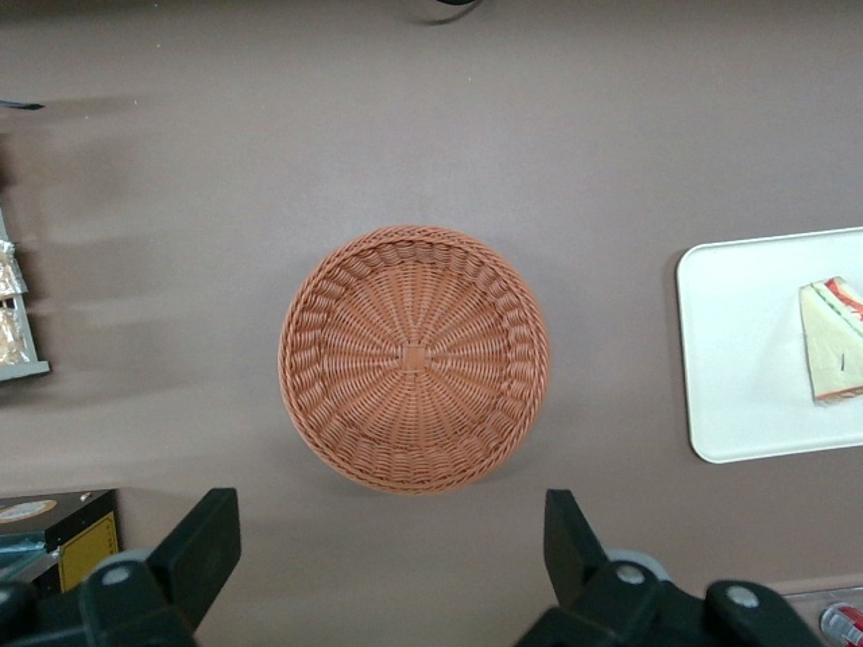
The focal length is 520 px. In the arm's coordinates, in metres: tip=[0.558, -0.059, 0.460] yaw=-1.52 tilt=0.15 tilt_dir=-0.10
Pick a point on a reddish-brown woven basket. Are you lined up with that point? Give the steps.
Reddish-brown woven basket: pixel (414, 347)
Where the gripper would land: (414, 367)
Gap right in the image ≈ 0.000 m
Gap up in the image ≈ 0.023 m
Image right, in the arm's axes = (cos(yaw), sin(yaw)) = (cos(-1.52), sin(-1.52)) = (0.051, -0.999)
Image up, in the arm's axes = (-sin(yaw), cos(yaw)) = (0.999, 0.051)
Move = gap right × image right + gap up × image up = 0.000 × (0.051, -0.999) + 0.023 × (0.999, 0.051) = (0.023, 0.001) m
New position = tip + move = (0.558, -0.059) + (0.023, 0.001) = (0.581, -0.058) m
Length of the move = √(0.023² + 0.001²) = 0.023 m
Lined up (within 0.02 m)? 0.023 ≥ 0.02, so no
